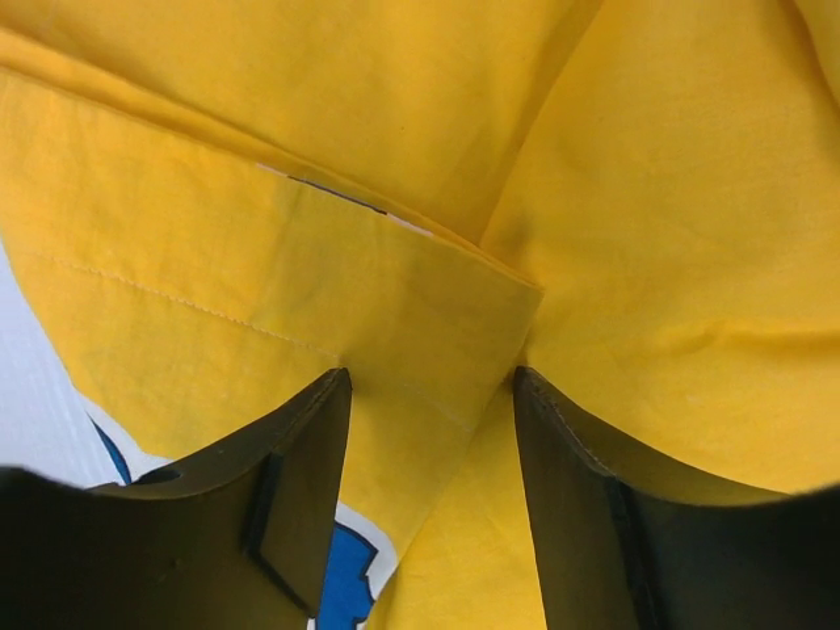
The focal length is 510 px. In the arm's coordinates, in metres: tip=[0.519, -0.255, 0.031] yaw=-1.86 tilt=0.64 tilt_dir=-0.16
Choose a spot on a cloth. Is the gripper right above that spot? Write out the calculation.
Cloth: pixel (584, 189)
Where the gripper would land: (430, 381)
Error right in the image ≈ 0.039 m
Error up in the image ≈ 0.053 m
Image right, in the arm's axes = (cos(yaw), sin(yaw)) = (cos(-1.86), sin(-1.86)) = (-0.285, -0.958)
Image up, in the arm's axes = (-sin(yaw), cos(yaw)) = (0.958, -0.285)
Move = error right * image right + error up * image up = 0.039 * (-0.285, -0.958) + 0.053 * (0.958, -0.285) = (0.040, -0.052) m
New position = tip + move = (0.519, -0.255) + (0.040, -0.052) = (0.559, -0.307) m
Distance to move = sqrt(0.040^2 + (-0.052)^2) = 0.066 m
Lined up (within 0.02 m)? 0.066 >= 0.02, so no
